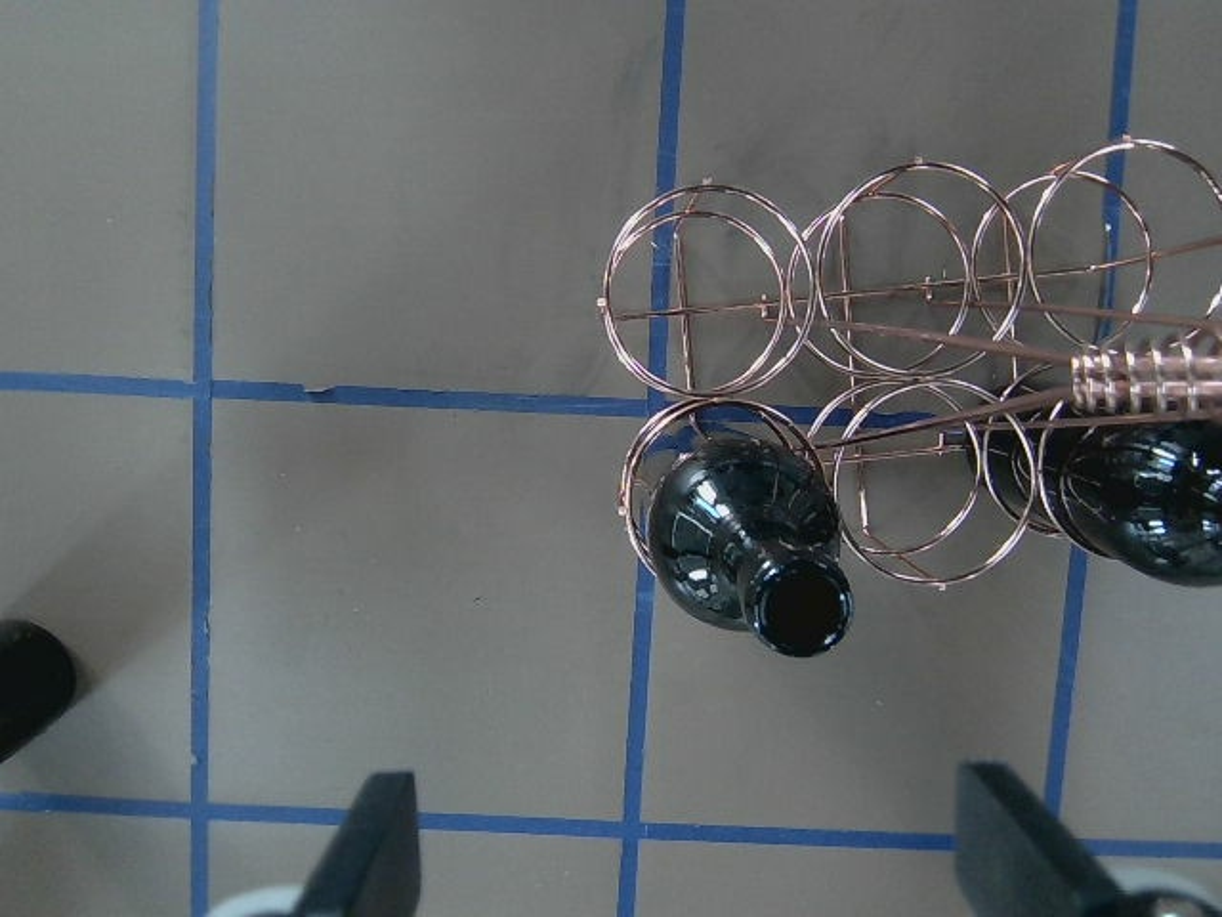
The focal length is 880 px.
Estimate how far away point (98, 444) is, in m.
0.478
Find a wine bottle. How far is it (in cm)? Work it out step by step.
Position in the image: (745, 520)
Endpoints: (723, 627), (794, 456)
Span in pixels = √((794 − 723)² + (627 − 456)²) = 185 px
Actual span ≈ 6.8 cm
Depth = focal length × actual span / span in pixels = 880 × 6.8 / 185 = 32.3 cm
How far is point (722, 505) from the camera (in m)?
0.314
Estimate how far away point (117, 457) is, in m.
0.479
